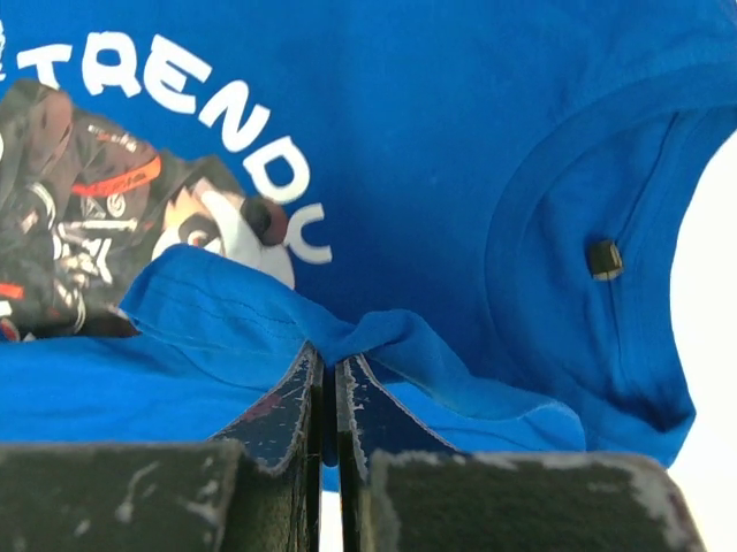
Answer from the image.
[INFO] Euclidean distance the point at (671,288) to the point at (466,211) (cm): 10.3
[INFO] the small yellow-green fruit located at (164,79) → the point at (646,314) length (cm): small yellow-green fruit not visible
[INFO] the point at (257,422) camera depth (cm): 8.3
